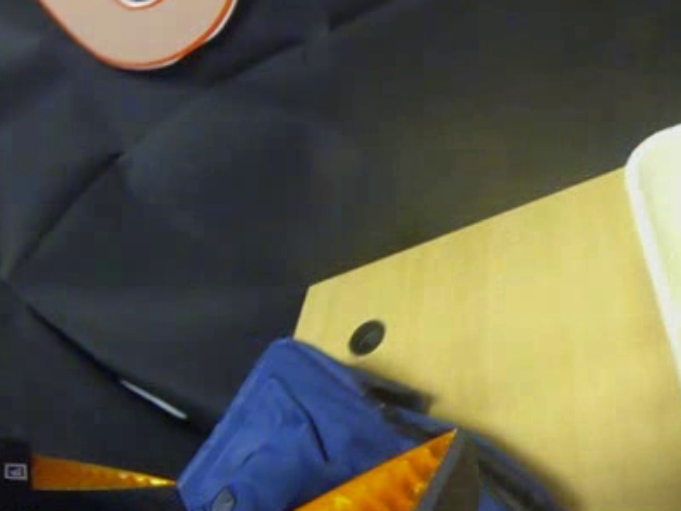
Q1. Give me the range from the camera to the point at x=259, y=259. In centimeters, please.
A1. 75.3

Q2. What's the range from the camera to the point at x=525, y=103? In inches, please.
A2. 19.3

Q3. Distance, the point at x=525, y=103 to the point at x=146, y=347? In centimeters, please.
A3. 57.1

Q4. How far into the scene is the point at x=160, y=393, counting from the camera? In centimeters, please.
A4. 74.3

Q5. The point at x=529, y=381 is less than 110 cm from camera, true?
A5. yes

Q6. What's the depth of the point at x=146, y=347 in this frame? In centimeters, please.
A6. 69.4

